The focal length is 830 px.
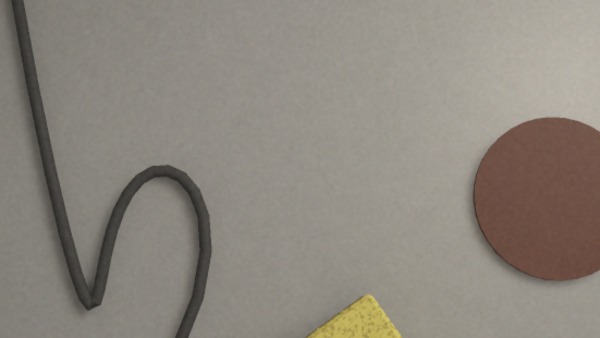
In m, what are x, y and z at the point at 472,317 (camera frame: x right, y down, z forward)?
(0.095, 0.082, 0.455)

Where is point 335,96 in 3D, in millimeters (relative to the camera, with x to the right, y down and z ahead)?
(21, -42, 477)

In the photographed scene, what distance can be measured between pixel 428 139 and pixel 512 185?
0.054m

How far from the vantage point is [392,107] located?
47.6 cm

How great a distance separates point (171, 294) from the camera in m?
0.458

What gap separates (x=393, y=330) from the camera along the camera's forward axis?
419 millimetres

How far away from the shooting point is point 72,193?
0.468 metres

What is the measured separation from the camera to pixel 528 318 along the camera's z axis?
455 mm

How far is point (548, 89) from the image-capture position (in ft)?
1.565

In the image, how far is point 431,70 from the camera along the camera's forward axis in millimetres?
479

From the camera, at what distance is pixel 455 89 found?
47.7 cm

